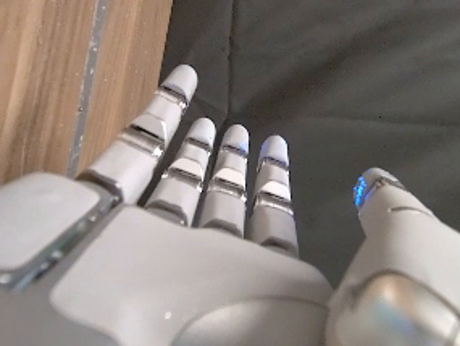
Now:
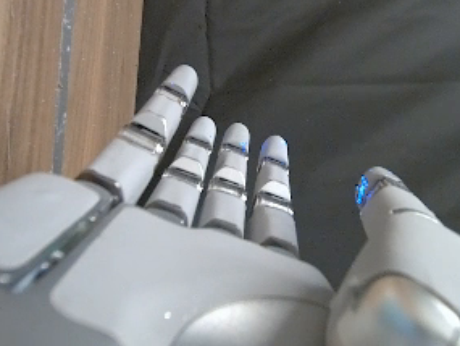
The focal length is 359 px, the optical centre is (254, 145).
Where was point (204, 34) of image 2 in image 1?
[226, 57]
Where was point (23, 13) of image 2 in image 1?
[51, 39]
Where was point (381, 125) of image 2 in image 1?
[399, 165]
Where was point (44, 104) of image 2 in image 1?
[62, 128]
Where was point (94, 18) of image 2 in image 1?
[120, 39]
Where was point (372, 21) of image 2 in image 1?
[397, 59]
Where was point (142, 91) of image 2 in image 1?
hidden
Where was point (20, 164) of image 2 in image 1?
hidden
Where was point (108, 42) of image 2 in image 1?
[132, 62]
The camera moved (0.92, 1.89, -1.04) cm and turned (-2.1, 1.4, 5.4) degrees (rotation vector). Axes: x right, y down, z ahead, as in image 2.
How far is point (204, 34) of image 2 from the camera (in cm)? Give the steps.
Same point in image 1: (226, 57)
Lens distortion: small, but non-square pixels can throw off triangulation
Estimated depth ≈ 55.8 cm
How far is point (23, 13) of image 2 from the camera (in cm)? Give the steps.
Same point in image 1: (51, 39)
Lens distortion: small, but non-square pixels can throw off triangulation
Estimated depth ≈ 20.4 cm
